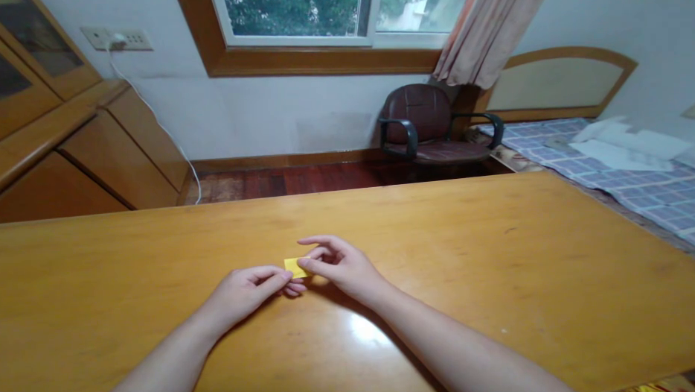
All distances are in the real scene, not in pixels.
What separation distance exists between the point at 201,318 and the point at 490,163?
1.715 meters

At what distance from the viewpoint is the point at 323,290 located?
0.322m

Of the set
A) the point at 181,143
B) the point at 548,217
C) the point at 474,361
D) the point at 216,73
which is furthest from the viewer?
the point at 181,143

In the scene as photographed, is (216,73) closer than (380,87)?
Yes

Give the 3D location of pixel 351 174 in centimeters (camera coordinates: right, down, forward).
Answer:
(2.3, -20.8, 181.3)

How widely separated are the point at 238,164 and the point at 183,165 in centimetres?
35.9

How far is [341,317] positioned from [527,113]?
2119 mm

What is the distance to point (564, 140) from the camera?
62.89 inches

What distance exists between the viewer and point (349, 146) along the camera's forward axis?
1.828 m

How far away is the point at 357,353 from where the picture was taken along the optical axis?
0.839ft

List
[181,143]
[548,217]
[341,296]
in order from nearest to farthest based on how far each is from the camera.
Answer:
[341,296] < [548,217] < [181,143]

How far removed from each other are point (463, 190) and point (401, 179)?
145.8cm

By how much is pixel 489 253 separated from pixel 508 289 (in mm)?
77

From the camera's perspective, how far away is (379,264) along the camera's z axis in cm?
37.8

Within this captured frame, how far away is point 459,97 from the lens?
1.664 metres

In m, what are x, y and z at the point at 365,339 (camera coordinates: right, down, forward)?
(0.024, 0.247, 0.271)

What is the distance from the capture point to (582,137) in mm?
1627

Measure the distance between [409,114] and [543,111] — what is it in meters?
0.955

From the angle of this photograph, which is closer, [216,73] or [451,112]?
[216,73]

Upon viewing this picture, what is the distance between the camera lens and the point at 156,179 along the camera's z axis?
1175 mm

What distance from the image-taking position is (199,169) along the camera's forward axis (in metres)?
1.689

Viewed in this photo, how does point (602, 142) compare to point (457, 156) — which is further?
point (602, 142)

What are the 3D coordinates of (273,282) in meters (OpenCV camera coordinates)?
(-0.091, 0.140, 0.260)
